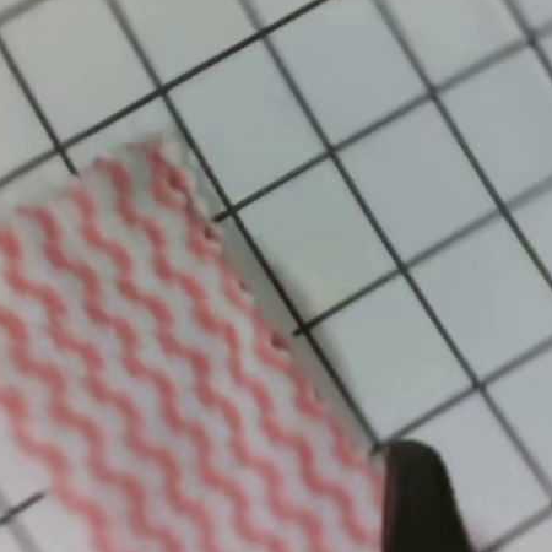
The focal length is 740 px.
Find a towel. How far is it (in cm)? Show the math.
Pixel: (141, 367)
Opposite edges: (49, 483), (273, 338)
Span in pixels = sqrt((273 - 49)^2 + (483 - 338)^2) = 267 px
Real span ≈ 8.7 cm
Depth = focal length * real span / span in pixels = 740 * 8.7 / 267 = 24.1 cm
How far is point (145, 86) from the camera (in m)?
0.252
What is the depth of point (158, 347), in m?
0.244
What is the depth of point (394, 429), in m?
0.250
